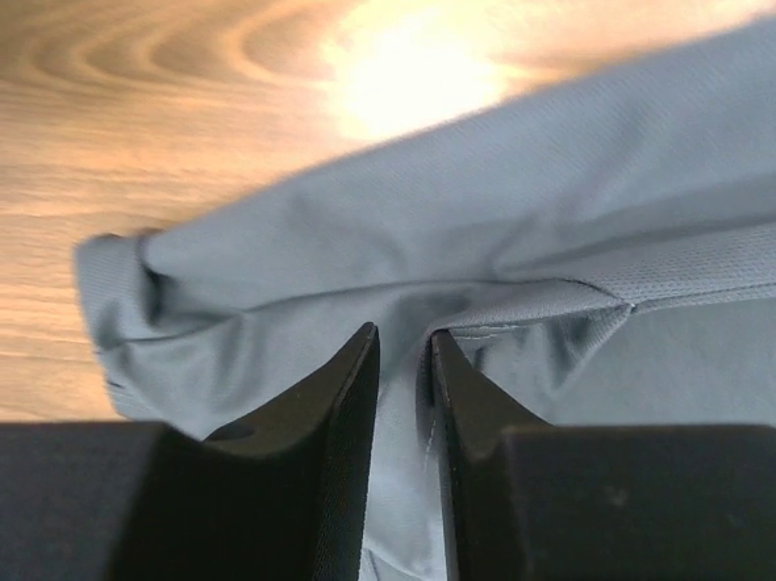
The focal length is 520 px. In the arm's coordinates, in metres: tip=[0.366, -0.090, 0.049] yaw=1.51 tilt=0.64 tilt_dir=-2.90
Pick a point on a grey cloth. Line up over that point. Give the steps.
Grey cloth: pixel (621, 235)
Going straight down, the gripper lands at: (423, 306)
Gap right in the image: about 0.062 m
Gap up in the image: about 0.026 m
Image right, in the arm's axes = (cos(yaw), sin(yaw)) = (cos(1.51), sin(1.51)) = (0.061, 0.998)
Image up, in the arm's axes = (-sin(yaw), cos(yaw)) = (-0.998, 0.061)
Move = gap right * image right + gap up * image up = 0.062 * (0.061, 0.998) + 0.026 * (-0.998, 0.061) = (-0.022, 0.063) m
New position = tip + move = (0.366, -0.090) + (-0.022, 0.063) = (0.344, -0.027) m
Length of the move = sqrt((-0.022)^2 + 0.063^2) = 0.067 m
Lined up already (within 0.02 m)? 0.067 >= 0.02, so no
